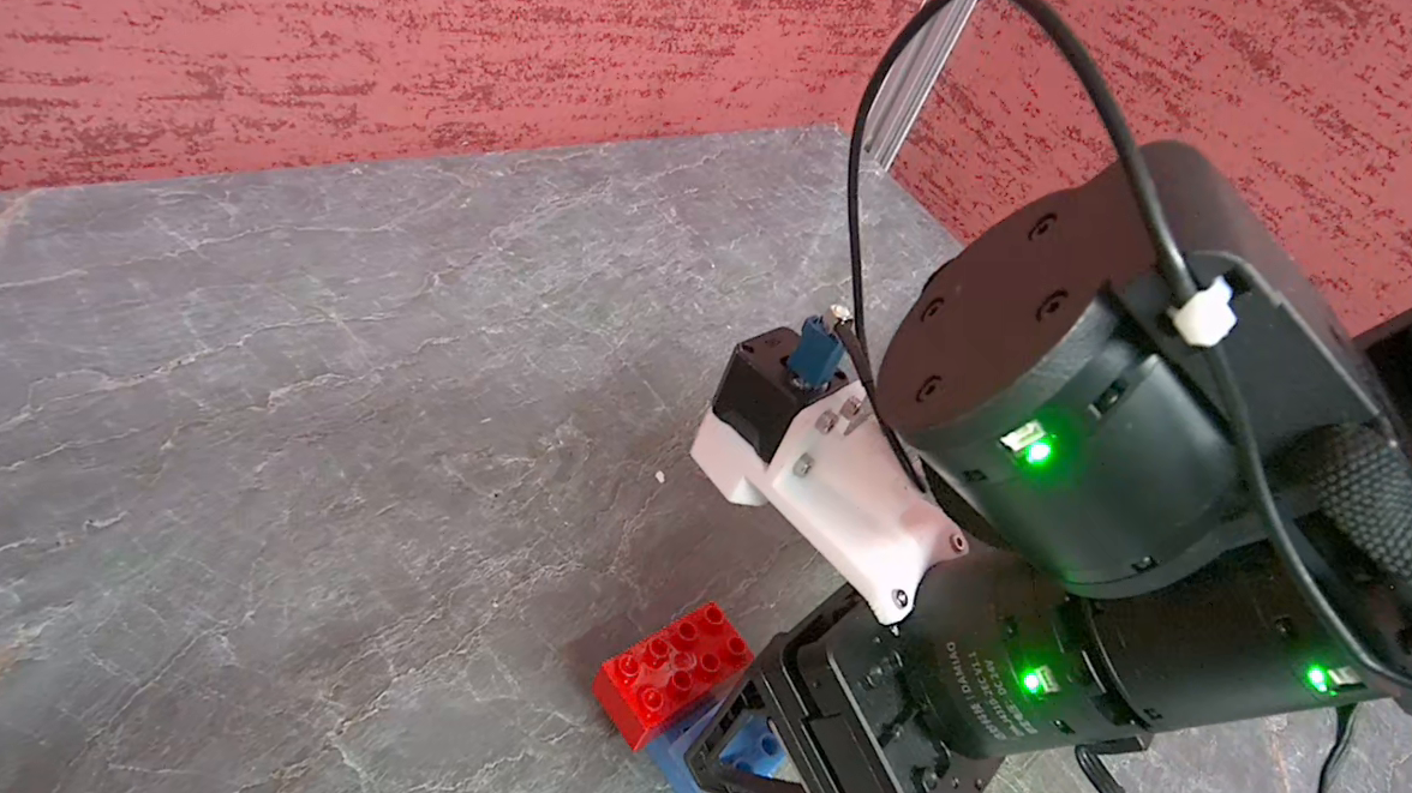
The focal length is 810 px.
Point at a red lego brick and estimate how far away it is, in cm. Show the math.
Location: (690, 656)
Opposite edges: (609, 716), (731, 626)
Apparent size = sqrt((731 - 609)**2 + (716 - 626)**2) = 152 px
True size ~ 6.5 cm
Distance = focal length * true size / apparent size = 810 * 6.5 / 152 = 34.6 cm
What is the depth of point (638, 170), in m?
0.626
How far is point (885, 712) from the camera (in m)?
0.234
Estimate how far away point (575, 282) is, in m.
0.521
